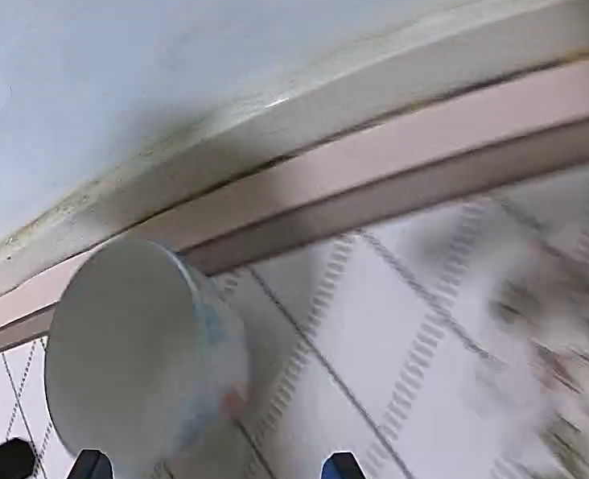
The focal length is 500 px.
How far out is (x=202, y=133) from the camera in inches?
10.22

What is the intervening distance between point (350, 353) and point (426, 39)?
0.149 metres

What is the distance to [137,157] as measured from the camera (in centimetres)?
27.7

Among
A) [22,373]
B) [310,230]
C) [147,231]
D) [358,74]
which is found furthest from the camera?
[22,373]

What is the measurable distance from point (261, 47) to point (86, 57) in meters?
0.077

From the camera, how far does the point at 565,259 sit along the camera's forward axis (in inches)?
7.54

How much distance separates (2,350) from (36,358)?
0.064 meters

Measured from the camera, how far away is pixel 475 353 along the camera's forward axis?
0.652 ft

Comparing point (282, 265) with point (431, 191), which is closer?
point (431, 191)

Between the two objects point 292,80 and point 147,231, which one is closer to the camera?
point 292,80

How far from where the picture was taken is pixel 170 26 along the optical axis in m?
0.192

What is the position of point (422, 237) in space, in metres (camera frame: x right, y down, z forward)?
(0.059, -0.003, 0.227)

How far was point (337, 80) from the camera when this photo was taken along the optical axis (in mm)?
229

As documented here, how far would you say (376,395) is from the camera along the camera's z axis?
214 millimetres

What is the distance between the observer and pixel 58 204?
1.010ft

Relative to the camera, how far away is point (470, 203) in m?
0.220

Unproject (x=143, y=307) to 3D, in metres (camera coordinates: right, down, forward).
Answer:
(-0.075, 0.033, 0.239)

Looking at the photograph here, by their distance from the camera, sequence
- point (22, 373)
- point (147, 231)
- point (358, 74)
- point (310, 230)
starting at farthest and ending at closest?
point (22, 373) > point (147, 231) > point (310, 230) > point (358, 74)

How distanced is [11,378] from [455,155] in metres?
0.374

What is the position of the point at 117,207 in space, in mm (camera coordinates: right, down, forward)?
(-111, -23, 305)

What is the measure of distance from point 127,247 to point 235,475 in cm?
12.8

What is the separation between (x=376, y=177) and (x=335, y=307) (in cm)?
6.8

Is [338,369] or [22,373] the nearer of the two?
[338,369]
